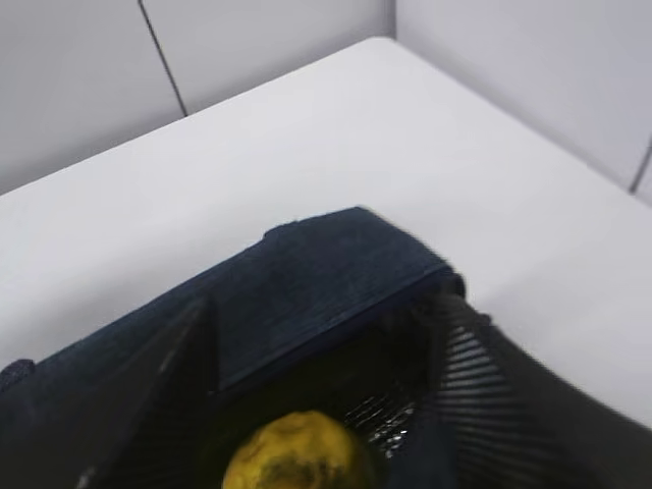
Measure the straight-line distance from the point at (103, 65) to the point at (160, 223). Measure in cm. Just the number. 20.1
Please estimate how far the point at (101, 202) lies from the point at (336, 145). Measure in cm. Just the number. 27.0
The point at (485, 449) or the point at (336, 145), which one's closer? point at (485, 449)
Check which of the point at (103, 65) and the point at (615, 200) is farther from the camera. point at (103, 65)
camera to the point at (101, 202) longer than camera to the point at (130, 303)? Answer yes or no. yes
